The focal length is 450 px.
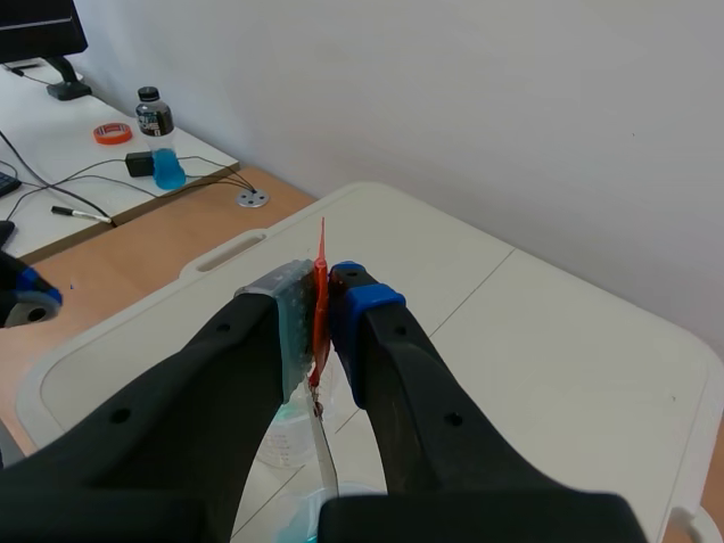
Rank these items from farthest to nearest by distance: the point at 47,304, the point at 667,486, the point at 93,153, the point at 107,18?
the point at 107,18 → the point at 93,153 → the point at 667,486 → the point at 47,304

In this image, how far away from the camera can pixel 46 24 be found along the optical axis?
3.719 ft

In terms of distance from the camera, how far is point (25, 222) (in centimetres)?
92.7

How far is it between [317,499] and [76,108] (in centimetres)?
145.2

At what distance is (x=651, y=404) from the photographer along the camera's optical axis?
17.65 inches

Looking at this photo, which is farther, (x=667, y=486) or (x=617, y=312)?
(x=617, y=312)

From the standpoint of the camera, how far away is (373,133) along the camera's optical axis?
84.6cm

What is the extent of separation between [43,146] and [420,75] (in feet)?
3.38

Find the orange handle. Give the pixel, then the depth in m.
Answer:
[321,282], 0.125 m

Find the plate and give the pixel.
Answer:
(326, 458)

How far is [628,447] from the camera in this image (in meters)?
0.41

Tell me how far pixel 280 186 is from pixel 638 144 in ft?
2.57

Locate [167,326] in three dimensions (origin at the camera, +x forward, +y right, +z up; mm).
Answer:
(483, -210, -59)

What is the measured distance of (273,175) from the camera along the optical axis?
1.14 metres

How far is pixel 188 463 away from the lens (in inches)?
2.81

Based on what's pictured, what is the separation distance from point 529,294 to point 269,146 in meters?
0.76

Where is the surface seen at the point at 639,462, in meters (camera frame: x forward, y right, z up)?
(0.402, 0.255, -0.176)

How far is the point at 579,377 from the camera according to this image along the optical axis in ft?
1.53

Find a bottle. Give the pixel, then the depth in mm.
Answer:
[161,134], 973 mm

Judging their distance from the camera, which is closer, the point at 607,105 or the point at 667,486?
the point at 667,486
